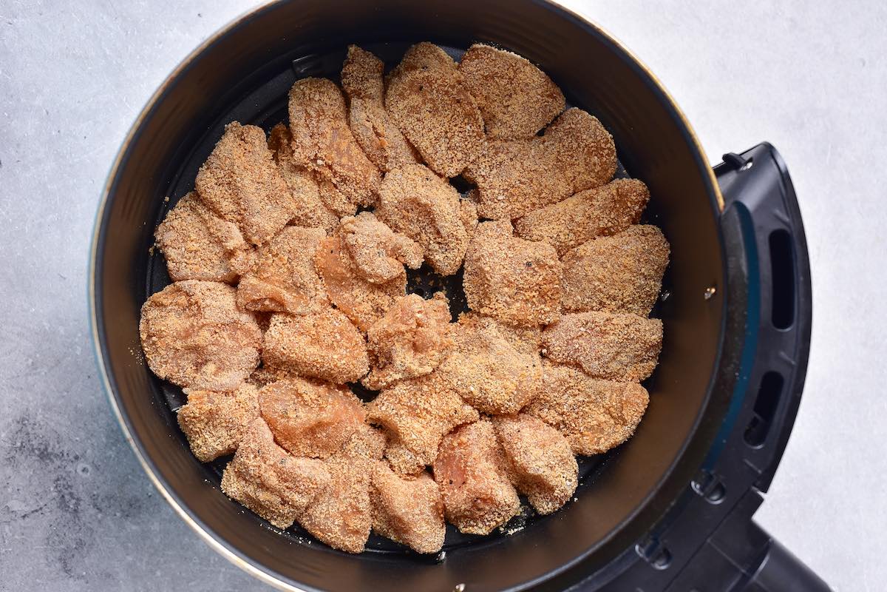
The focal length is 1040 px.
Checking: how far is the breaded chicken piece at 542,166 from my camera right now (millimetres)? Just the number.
358
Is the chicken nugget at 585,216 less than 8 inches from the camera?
no
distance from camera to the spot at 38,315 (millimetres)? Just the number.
361
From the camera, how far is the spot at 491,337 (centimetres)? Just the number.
34.9
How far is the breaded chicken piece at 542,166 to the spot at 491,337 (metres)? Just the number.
0.062
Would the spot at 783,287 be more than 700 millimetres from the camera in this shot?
no
